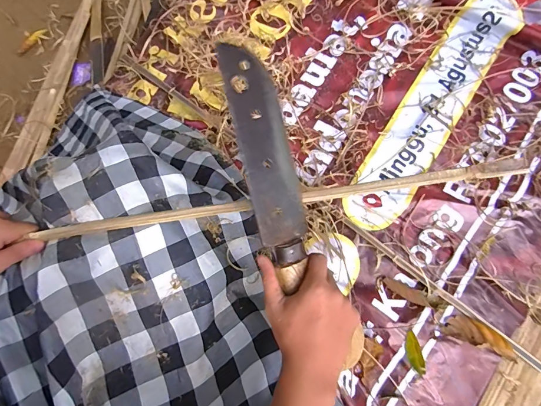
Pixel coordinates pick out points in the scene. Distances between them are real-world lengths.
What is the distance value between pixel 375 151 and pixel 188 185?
0.328 meters

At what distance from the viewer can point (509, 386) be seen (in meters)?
0.507

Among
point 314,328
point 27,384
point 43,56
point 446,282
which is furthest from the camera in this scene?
point 43,56

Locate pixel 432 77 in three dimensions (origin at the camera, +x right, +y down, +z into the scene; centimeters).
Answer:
(29.4, -22.9, 60.4)

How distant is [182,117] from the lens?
24.49 inches

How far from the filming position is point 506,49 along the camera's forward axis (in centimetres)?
60.8

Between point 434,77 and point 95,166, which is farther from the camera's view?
point 434,77

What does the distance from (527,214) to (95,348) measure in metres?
0.668

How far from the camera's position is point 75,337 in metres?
0.388

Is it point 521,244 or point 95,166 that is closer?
point 95,166

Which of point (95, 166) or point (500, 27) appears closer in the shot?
point (95, 166)

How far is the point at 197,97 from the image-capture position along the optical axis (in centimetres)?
61.2

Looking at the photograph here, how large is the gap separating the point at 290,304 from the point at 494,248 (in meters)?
0.410

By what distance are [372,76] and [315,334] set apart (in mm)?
486

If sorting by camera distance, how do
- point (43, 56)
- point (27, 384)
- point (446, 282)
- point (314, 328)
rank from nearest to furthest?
1. point (314, 328)
2. point (27, 384)
3. point (446, 282)
4. point (43, 56)

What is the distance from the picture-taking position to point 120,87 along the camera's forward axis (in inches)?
25.68

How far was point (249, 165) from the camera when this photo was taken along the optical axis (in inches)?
13.33

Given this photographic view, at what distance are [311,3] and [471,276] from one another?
56.9cm

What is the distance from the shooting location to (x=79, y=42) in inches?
45.23

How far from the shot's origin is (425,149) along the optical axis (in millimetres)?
578

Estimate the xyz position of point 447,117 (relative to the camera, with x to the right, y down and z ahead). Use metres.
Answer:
(0.316, -0.152, 0.593)

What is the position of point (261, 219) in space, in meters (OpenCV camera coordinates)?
(-0.009, 0.017, 0.342)

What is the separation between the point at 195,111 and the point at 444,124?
45.1 cm
